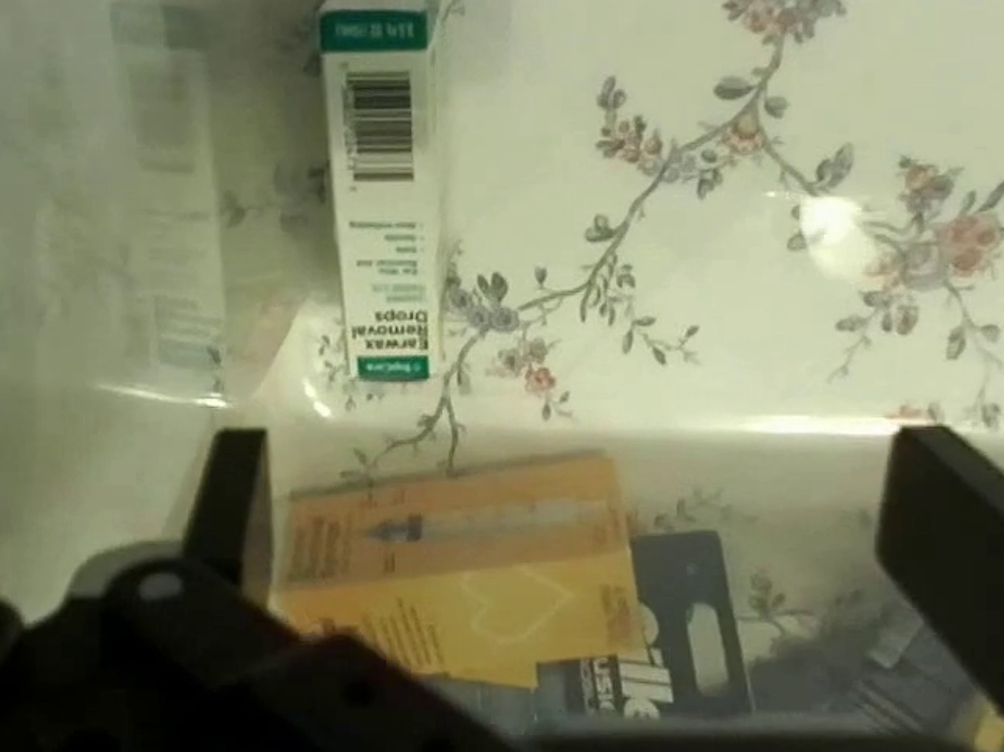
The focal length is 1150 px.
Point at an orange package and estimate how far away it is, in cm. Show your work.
Location: (465, 563)
Opposite edges: (436, 475), (465, 678)
Span in pixels = sqrt((465 - 436)^2 + (678 - 475)^2) = 205 px
True span: about 6.8 cm
Depth = focal length * true span / span in pixels = 1150 * 6.8 / 205 = 38.1 cm
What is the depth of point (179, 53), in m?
0.317
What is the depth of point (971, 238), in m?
0.337
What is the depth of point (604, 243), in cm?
34.5
